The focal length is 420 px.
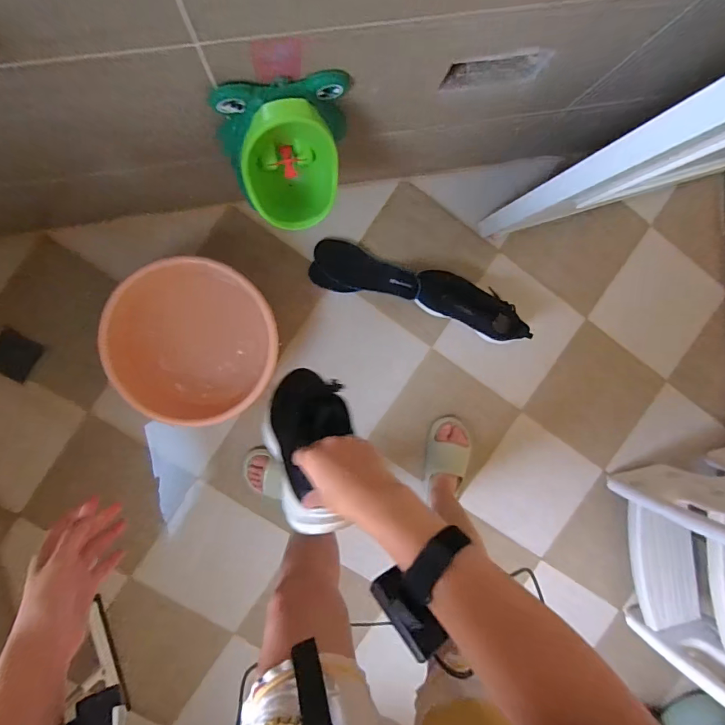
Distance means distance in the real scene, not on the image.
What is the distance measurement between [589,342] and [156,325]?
1.137m

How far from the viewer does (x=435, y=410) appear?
1116 mm

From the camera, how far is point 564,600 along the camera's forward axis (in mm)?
1122

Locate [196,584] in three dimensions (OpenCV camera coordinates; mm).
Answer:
(-446, 596, 1136)

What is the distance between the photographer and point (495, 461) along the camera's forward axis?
112.2cm

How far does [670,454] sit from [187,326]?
124.7cm

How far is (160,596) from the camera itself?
112.5 centimetres

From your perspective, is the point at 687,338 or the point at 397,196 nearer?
the point at 397,196

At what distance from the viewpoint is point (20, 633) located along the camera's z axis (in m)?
0.348

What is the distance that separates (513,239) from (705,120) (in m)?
0.768

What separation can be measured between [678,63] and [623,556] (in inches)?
45.17

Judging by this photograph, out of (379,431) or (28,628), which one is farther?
(379,431)

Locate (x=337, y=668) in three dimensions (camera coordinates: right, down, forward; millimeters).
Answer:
(-30, 368, 510)

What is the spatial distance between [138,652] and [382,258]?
1.169 metres

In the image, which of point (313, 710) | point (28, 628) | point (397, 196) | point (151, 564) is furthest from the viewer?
point (151, 564)

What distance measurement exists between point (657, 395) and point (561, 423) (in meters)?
0.262

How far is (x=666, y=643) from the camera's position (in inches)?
41.31

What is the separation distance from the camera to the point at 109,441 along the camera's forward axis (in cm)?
98.5

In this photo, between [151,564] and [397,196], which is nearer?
[397,196]

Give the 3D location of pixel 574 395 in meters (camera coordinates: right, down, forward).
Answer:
(0.635, 0.100, 1.272)

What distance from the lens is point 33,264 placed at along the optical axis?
1.028 meters

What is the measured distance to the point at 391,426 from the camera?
3.691 ft

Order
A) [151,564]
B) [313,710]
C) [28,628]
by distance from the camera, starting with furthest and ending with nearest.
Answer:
[151,564], [313,710], [28,628]
